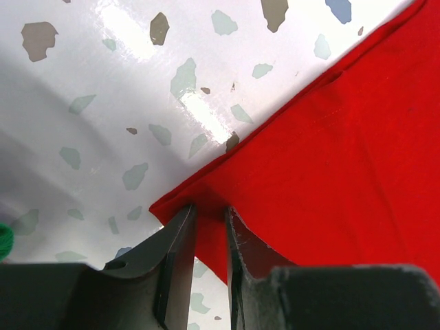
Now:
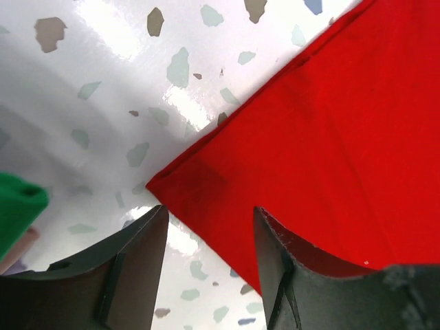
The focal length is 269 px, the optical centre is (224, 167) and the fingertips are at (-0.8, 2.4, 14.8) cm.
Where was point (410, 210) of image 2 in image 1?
out of view
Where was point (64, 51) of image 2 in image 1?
[55, 60]
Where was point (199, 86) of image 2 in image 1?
[207, 101]
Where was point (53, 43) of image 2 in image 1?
[43, 51]
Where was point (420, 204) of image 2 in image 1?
out of view
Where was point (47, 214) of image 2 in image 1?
[31, 240]
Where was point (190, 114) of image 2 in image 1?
[196, 133]
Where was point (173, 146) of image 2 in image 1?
[176, 168]
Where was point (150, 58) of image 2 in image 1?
[152, 70]
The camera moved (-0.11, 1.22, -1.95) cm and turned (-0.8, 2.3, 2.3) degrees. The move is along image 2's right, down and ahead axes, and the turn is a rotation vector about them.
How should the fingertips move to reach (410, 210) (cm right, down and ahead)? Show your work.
Same point in image 1: out of view, so can't triangulate
Depth by eye ≈ 24.9 cm
Right of the camera ≈ 17.5 cm
Down from the camera ≈ 4.1 cm
From the fingertips = (right, down, depth) − fingertips = (17.5, 4.1, 24.9) − (-0.8, 2.4, 14.8) = (18.3, 1.7, 10.1) cm
Between the fingers? no
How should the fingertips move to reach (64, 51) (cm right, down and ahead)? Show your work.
Same point in image 1: (55, 60)
Lens distortion: small
Without the rotation = (55, 60) rotated by (0.8, -2.3, -2.3) degrees = (34, 60)
Parallax in x = 34 − 64 = -30 px
Pixels from centre = 34 − 224 = -190 px
Depth = (focal length × move right − pixels from centre × move ahead) ÷ parallax = (269 × (-0.11) − (-190) × (-1.95)) ÷ (-30) = (-29.59 − 370.5) ÷ (-30) = -400.09 ÷ (-30) = 13.3 cm
Right of the camera = (x − centre x) × depth ÷ focal length = (64 − 224) × 13.3 ÷ 269 = -7.9 cm
Down from the camera = (y − centre y) × depth ÷ focal length = (51 − 167) × 13.3 ÷ 269 = -5.7 cm
From the fingertips = (right, down, depth) − fingertips = (-7.9, -5.7, 13.3) − (-0.8, 2.4, 14.8) = (-7.1, -8.1, -1.5) cm
Between the fingers? no
